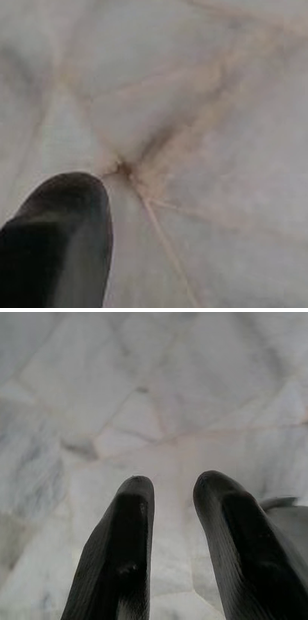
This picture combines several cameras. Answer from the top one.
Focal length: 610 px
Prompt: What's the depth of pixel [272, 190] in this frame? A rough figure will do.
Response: 0.67m

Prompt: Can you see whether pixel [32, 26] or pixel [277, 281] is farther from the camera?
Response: Pixel [32, 26]

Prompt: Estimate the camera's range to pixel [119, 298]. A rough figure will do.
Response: 0.69m

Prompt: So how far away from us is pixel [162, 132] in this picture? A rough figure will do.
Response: 0.71m

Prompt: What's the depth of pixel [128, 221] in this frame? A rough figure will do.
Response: 0.70m

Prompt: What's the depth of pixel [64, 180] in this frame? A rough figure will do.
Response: 0.10m

